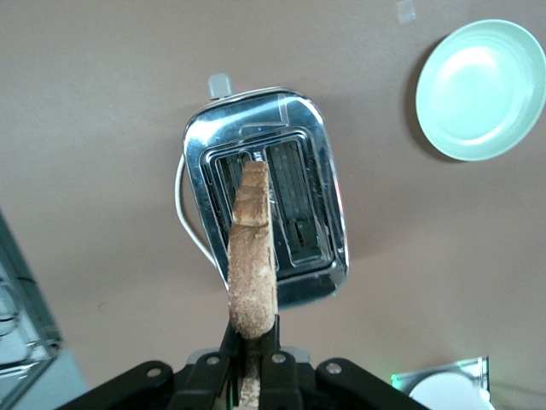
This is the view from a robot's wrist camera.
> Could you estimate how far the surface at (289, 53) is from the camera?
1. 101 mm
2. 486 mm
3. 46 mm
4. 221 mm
2
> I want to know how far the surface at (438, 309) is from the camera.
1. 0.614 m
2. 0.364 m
1
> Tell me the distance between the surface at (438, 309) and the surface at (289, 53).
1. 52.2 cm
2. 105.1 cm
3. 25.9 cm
1
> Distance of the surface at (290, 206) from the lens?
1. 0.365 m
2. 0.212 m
1
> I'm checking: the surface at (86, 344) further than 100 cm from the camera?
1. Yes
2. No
2
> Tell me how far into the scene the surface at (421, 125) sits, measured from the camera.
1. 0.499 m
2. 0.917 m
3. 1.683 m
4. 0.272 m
1
